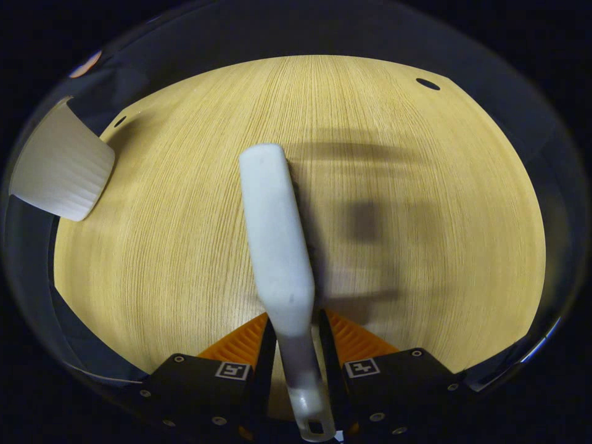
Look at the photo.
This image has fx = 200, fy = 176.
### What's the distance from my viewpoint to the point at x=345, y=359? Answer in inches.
Around 2.6 in.

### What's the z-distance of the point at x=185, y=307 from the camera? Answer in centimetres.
Around 14.5 cm.

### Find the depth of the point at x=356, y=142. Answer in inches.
Around 7.1 in.

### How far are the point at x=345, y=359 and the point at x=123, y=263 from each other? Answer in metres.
Around 0.250 m.

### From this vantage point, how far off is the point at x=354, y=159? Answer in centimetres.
Around 17.4 cm.

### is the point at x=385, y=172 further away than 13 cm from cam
Yes.

